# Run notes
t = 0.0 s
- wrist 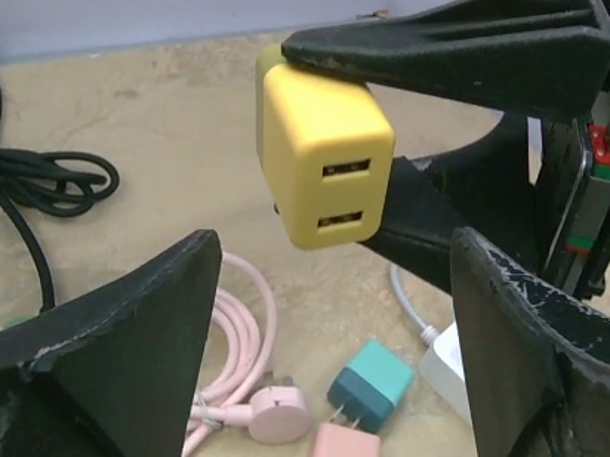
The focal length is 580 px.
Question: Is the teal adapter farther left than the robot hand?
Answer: nope

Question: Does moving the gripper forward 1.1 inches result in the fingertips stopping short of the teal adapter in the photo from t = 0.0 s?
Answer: yep

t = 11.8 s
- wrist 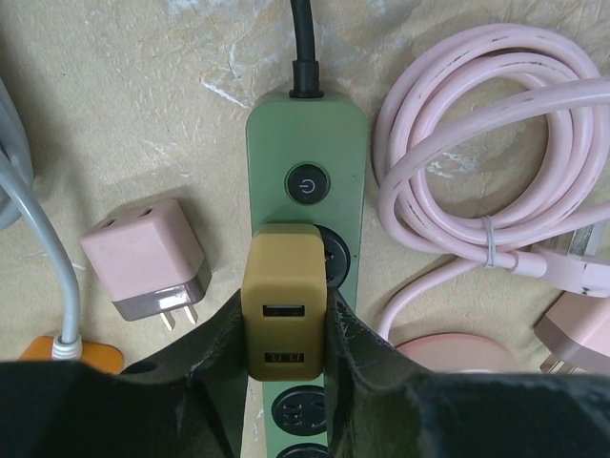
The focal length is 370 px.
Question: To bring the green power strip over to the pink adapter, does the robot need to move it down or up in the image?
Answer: down

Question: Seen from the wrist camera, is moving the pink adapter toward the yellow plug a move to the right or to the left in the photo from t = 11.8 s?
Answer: right

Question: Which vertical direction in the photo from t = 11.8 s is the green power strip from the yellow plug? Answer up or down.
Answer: up

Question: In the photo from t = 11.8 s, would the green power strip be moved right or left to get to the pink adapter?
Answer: left

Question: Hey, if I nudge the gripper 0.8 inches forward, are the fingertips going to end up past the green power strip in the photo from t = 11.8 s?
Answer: nope

